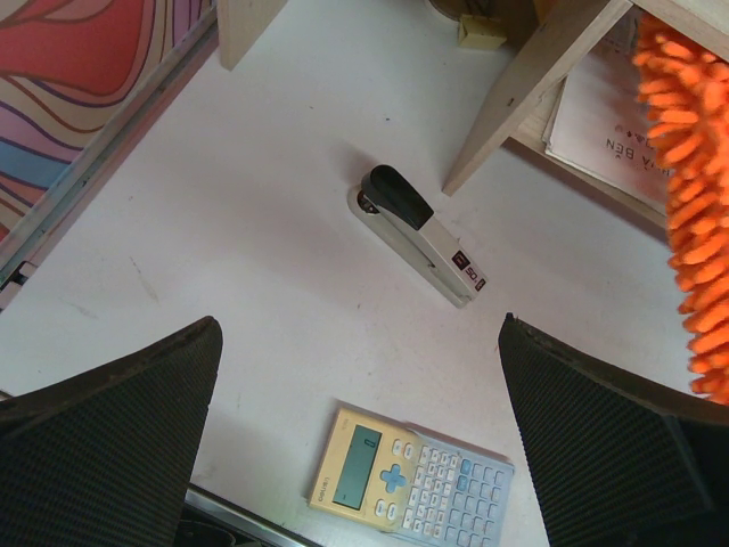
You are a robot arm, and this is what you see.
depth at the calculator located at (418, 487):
35.5 cm
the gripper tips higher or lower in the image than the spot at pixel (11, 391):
higher
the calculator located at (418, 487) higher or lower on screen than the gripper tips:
lower
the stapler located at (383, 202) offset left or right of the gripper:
1.8 cm right
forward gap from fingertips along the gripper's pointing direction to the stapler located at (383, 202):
21.1 cm
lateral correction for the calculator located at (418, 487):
right
